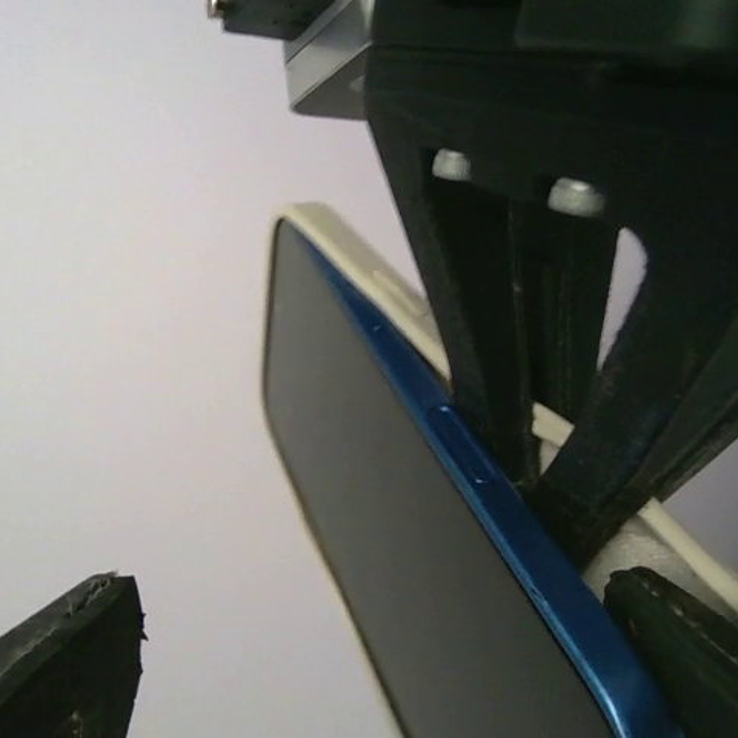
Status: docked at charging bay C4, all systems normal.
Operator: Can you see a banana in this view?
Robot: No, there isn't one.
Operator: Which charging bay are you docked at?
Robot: I'm docked at charging bay C4.
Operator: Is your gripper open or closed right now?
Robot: The gripper is open, with its two finger tips well apart at the lower edges of the view.
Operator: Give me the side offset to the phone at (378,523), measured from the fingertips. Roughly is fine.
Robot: My estimate is 2 mm right.
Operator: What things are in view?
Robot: I can see a blue-edged phone with a cream case, a black frame-like mechanism holding it, dark gripper fingertips and a plain pale background.
